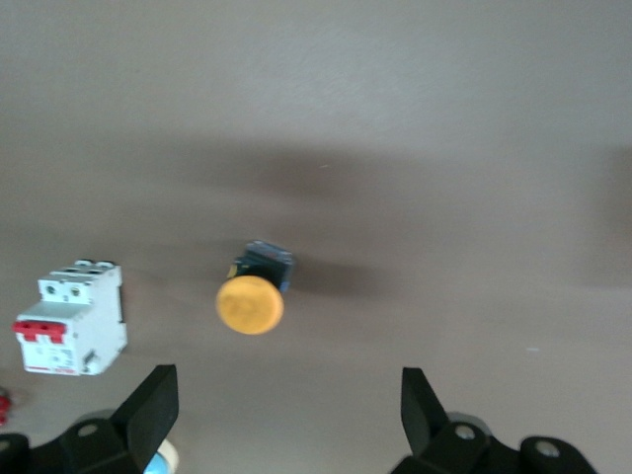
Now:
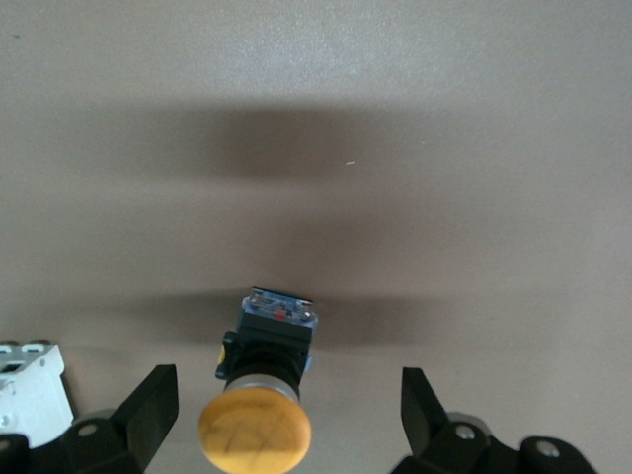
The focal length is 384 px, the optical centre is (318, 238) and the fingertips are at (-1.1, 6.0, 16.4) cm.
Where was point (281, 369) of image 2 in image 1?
[268, 278]
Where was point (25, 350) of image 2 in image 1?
[98, 265]
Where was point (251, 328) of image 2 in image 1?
[250, 258]
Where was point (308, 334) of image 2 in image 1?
[288, 268]
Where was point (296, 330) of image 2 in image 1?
[280, 264]
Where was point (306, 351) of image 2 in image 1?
[285, 277]
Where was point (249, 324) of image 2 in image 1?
[249, 256]
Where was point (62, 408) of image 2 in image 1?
[116, 309]
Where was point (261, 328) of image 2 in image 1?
[257, 259]
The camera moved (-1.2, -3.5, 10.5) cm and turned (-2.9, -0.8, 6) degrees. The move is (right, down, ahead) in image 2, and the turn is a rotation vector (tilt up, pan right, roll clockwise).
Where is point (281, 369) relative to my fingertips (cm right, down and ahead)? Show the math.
In image 1: (268, 278)
Lens distortion: small
With the camera's turn undone = (268, 278) rotated by (2.9, 0.8, -6) degrees = (277, 263)
Shift in y = 263 - 369 = -106 px
Pixels from centre = 263 - 238 = 25 px
Depth = (focal length · move down - pixels from centre · move ahead) / shift = (384 · (-3.5) - 25 · 10.5) / (-106) = (-1344 - 262.5) / (-106) = -1606.5 / (-106) = 15.2 cm
Right of the camera = (x - centre x) · depth / focal length = (281 - 318) · 15.2 / 384 = -1.5 cm
Down from the camera = (y - centre y) · depth / focal length = (369 - 238) · 15.2 / 384 = 5.2 cm
Offset = (right, down, depth) - fingertips = (-1.5, 5.2, 15.2) - (-1.1, 6.0, 16.4) = (-0.4, -0.8, -1.2) cm
Is that point where the fingertips would close? yes
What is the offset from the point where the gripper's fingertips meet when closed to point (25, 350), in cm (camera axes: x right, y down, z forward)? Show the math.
In image 1: (98, 265)
Lens distortion: small
With the camera's turn undone = (98, 265) rotated by (2.9, 0.8, -6) degrees = (109, 268)
Shift in x = 109 - 25 = 84 px
Pixels from centre = 109 - 318 = -209 px
Depth = (focal length · move right - pixels from centre · move ahead) / shift = (384 · (-1.2) - (-209) · 10.5) / 84 = (-460.8 - (-2194.5)) / 84 = 1733.7 / 84 = 20.6 cm
Right of the camera ≈ -16.0 cm
Down from the camera ≈ 6.1 cm
Offset = (right, down, depth) - fingertips = (-16.0, 6.1, 20.6) - (-1.1, 6.0, 16.4) = (-14.9, 0.1, 4.2) cm
Is that point where the fingertips would close? no
